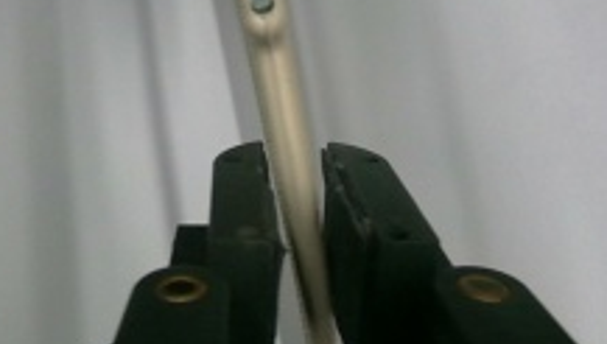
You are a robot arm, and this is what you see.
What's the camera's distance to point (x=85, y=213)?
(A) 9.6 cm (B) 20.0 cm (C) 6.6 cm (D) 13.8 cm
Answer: B
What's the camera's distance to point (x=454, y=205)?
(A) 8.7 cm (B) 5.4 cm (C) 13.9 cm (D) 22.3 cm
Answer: D
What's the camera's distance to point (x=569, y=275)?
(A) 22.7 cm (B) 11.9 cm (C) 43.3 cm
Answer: A
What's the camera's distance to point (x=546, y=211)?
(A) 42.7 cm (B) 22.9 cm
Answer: B
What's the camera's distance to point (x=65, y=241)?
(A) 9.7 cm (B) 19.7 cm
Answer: B
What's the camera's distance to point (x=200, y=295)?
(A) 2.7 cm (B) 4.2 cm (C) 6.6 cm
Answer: C
